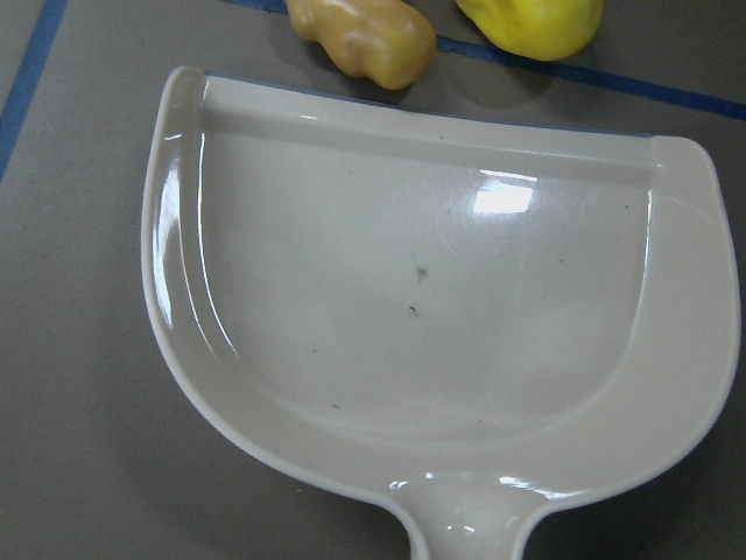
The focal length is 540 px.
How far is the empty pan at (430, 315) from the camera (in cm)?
23.4
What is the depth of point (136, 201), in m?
0.228
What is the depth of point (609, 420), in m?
0.226
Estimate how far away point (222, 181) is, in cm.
23.4
